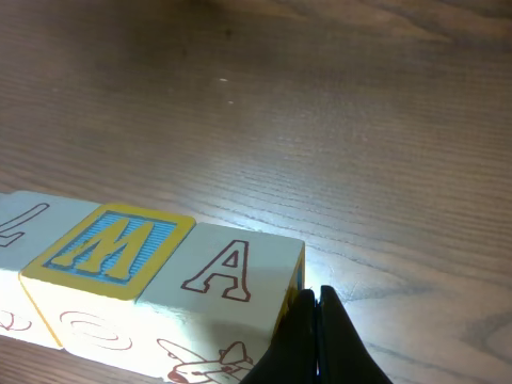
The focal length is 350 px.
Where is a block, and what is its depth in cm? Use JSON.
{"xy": [86, 281], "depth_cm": 8.5}
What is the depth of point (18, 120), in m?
0.293
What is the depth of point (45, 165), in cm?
29.5
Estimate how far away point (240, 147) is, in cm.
27.1
